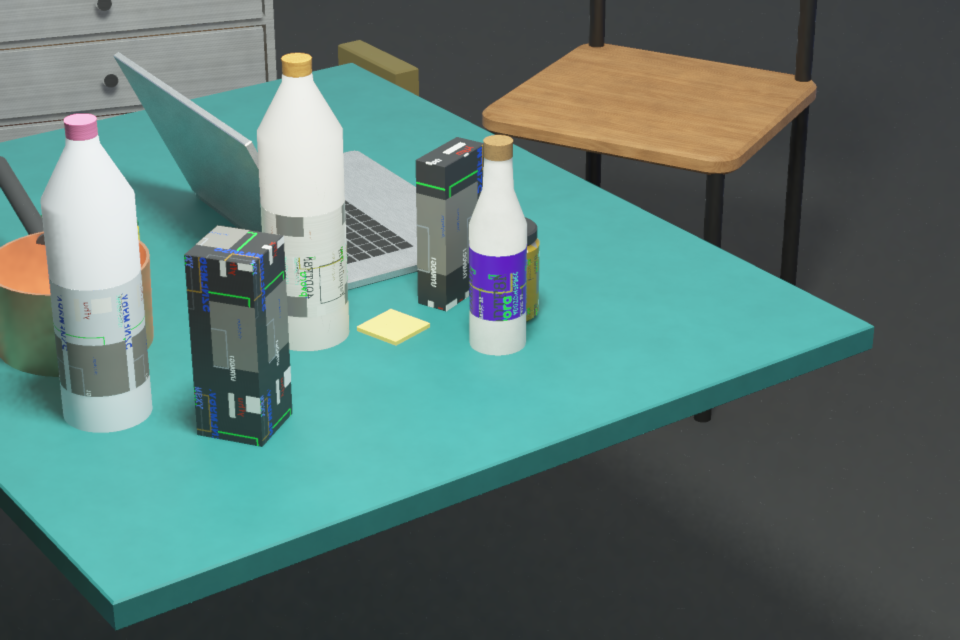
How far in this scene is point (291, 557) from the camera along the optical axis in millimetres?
1808

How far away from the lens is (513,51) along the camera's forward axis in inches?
192.57

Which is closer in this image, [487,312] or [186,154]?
[487,312]

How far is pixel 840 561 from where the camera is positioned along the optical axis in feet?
9.435

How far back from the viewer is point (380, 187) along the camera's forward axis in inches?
98.35

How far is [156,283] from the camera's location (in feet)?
7.471

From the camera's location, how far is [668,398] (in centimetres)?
203.2

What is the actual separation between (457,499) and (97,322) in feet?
1.258

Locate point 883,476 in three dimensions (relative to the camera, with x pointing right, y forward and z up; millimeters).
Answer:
(621, 3087, -241)

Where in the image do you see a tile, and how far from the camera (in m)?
(393, 327), 2.166 m

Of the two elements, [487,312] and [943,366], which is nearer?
[487,312]

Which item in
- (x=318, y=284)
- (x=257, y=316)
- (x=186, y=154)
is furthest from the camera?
(x=186, y=154)

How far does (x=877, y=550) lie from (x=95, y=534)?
143.9 cm

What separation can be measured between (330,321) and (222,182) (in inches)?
11.63

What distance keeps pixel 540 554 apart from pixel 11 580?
0.753 meters

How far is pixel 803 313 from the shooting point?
86.84 inches

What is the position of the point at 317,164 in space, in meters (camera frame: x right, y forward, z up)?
(-0.165, 2.037, 0.158)

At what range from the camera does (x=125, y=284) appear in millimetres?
1917
